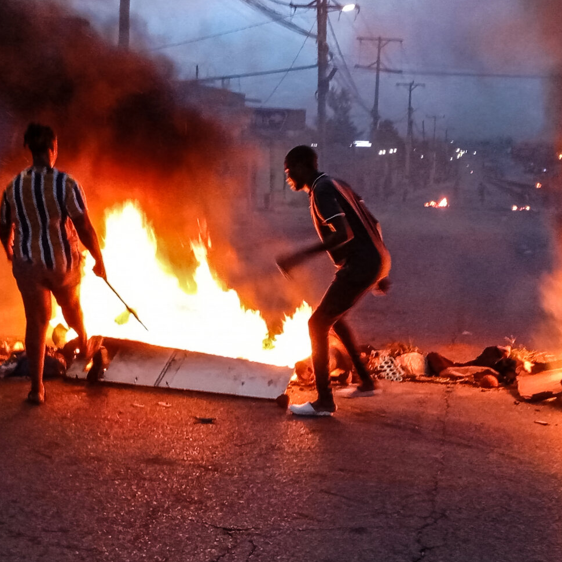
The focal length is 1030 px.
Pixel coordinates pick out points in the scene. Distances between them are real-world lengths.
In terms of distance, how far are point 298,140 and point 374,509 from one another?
51704mm

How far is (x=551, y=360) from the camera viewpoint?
28.2 ft

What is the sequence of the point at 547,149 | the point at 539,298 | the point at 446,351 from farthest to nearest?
the point at 547,149 > the point at 539,298 > the point at 446,351

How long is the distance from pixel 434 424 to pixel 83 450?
221 centimetres

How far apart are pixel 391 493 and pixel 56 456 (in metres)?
1.81

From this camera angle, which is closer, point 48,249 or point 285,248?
point 48,249

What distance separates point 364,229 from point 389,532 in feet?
8.92

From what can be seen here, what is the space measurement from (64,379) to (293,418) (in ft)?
6.33

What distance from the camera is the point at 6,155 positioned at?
674 inches

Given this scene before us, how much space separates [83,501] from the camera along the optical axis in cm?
486

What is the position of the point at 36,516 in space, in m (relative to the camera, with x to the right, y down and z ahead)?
(-1.07, 1.03, 4.65)

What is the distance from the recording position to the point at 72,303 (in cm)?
704

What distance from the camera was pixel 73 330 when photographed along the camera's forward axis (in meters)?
7.63

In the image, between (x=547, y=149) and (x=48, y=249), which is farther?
(x=547, y=149)

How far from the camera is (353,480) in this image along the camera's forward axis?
525 centimetres

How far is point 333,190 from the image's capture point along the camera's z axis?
664 cm

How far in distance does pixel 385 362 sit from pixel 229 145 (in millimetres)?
12952

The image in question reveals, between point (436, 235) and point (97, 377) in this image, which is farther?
point (436, 235)

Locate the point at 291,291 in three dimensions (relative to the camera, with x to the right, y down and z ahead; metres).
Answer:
(0.16, 0.15, 14.91)

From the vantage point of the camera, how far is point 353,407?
6.99 metres

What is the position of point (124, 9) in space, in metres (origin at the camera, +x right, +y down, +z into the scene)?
(-3.03, -5.26, 19.81)

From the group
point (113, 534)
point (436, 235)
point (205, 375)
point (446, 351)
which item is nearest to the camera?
point (113, 534)

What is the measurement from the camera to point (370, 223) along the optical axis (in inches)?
272
